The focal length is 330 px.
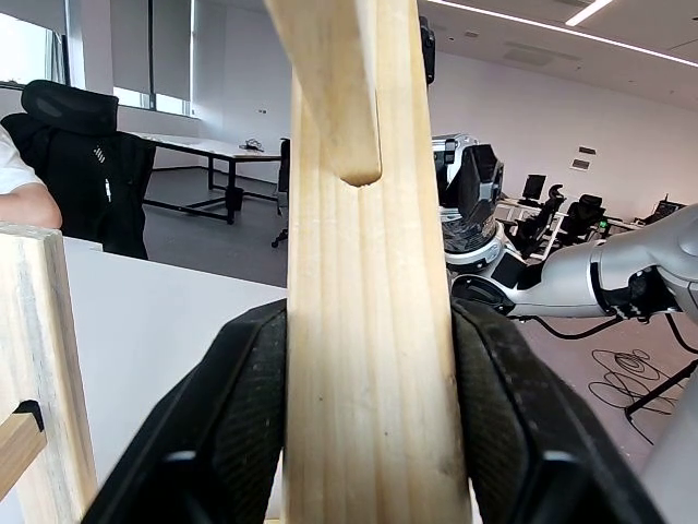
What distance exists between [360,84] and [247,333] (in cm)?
5.7

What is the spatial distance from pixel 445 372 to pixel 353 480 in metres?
0.032

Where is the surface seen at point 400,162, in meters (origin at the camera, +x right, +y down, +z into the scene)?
(0.012, -0.034, 0.093)

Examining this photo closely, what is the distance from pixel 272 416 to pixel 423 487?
0.120 feet

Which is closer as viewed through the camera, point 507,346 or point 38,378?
point 507,346

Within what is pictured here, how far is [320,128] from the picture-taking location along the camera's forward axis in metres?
0.079

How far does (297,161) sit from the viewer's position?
95mm

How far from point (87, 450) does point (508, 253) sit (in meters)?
0.374

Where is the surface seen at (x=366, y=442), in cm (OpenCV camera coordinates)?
(0.2, 3.6, 7.5)

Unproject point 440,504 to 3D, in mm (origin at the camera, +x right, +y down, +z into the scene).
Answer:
(17, 47, 71)

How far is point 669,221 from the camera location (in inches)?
10.52

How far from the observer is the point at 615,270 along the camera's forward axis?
290 millimetres

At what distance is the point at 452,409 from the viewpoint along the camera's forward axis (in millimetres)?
76

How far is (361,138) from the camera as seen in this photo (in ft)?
0.270

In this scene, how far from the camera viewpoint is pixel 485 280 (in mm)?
342

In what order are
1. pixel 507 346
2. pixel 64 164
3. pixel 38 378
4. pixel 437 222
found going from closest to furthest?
1. pixel 507 346
2. pixel 437 222
3. pixel 38 378
4. pixel 64 164

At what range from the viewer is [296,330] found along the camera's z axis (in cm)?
8.3

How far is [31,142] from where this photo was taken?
0.934 m

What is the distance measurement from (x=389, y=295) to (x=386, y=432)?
32mm

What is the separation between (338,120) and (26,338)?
19.9cm

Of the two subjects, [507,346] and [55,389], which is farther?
[55,389]

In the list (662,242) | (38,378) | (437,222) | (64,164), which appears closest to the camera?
(437,222)

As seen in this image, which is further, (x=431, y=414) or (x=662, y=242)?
(x=662, y=242)
